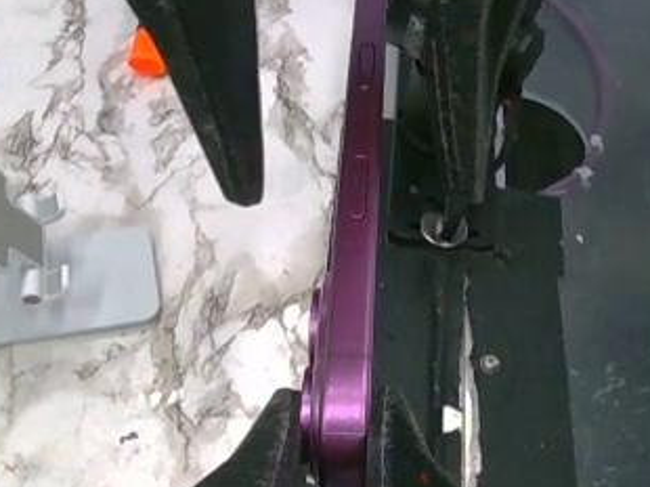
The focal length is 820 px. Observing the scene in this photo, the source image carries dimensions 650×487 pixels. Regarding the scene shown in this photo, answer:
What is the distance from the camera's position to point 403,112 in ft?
1.874

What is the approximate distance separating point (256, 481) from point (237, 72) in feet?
0.348

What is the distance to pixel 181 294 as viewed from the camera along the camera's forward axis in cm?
48.8

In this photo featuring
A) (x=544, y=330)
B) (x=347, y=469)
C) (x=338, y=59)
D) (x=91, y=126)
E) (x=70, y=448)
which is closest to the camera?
(x=347, y=469)

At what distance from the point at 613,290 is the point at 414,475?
1.465 feet

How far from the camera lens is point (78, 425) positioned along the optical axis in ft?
1.427

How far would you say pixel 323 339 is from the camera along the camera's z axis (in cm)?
12.9

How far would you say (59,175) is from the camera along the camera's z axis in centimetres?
53.6

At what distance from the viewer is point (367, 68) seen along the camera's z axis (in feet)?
0.567

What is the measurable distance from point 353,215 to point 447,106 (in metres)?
0.032

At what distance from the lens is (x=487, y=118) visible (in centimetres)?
16.5

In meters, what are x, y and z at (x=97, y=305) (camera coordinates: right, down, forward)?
(-0.128, 0.036, 0.474)

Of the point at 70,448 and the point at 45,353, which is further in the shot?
the point at 45,353

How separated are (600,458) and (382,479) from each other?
1.257 feet

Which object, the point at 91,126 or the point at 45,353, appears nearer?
the point at 45,353

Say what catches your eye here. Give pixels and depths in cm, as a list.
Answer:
- silver phone stand (17, 242): 42.9 cm
- purple phone (353, 210): 14.7 cm

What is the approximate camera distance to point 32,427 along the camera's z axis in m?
0.432

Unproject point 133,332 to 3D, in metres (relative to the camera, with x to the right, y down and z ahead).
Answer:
(-0.108, 0.051, 0.471)
